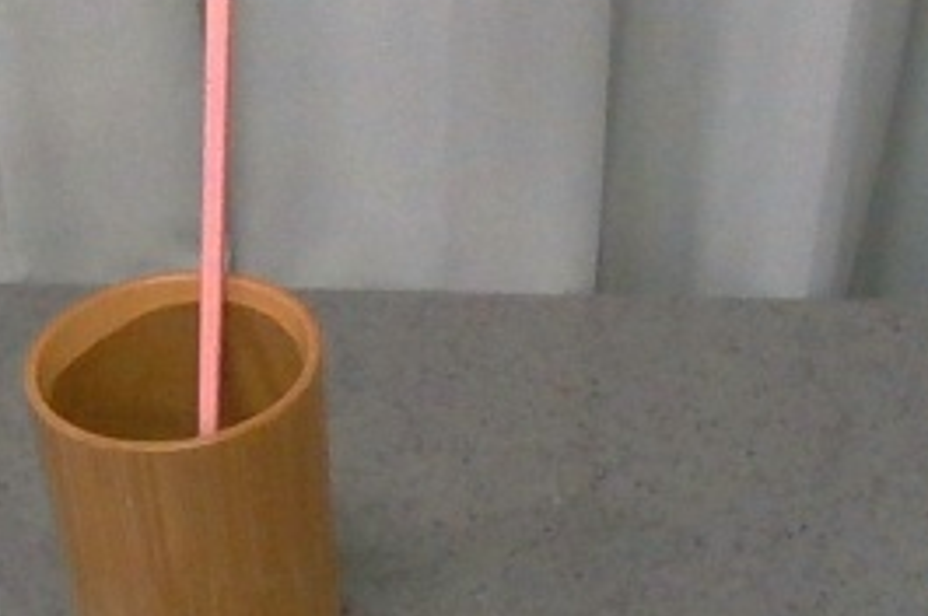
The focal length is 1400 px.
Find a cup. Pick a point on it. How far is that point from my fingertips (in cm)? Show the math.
Where the fingertips would meet: pixel (530, 561), depth ~ 10.0 cm
Cup: pixel (197, 537), depth ~ 36.6 cm
Ahead = object depth - fingertip depth = 36.6 - 10.0 = 26.6 cm
Right of the fingertips ~ -6.6 cm
Down from the fingertips ~ 5.3 cm
Distance = sqrt(ahead**2 + right**2 + down**2) = sqrt(26.6**2 + (-6.6)**2 + 5.3**2) = 27.9 cm
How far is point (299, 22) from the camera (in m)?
0.607
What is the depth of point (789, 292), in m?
0.660
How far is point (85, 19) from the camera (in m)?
0.576
